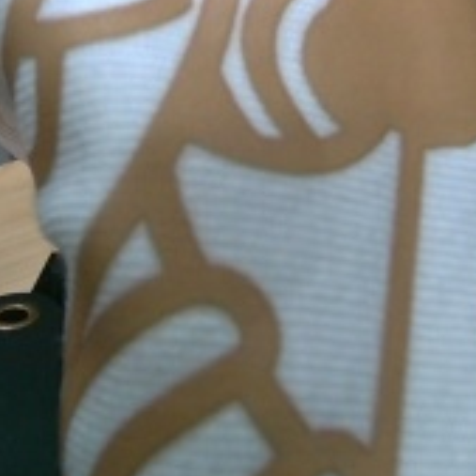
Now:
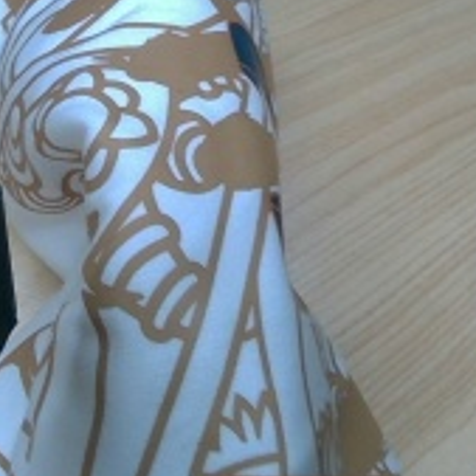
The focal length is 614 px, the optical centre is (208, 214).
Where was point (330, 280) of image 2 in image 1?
out of view
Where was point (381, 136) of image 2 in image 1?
out of view
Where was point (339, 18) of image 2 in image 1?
out of view
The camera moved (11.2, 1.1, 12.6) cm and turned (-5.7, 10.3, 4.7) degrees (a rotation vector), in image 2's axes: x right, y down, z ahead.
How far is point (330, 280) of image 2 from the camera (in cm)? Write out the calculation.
Same point in image 1: out of view, so can't triangulate
Depth by eye ≈ 21.0 cm
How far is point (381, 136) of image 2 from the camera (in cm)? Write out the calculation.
Same point in image 1: out of view, so can't triangulate
Depth by eye ≈ 24.9 cm
